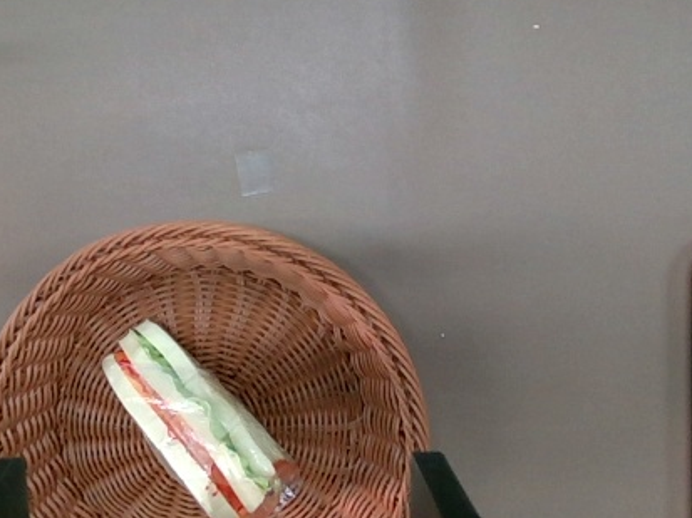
If an object sitting exactly at the photo's centre swapped places with the sandwich, which way would the sandwich move, left or right?
Answer:
right
Would it be wrong to say the sandwich is in the left half of the picture?
Answer:
no
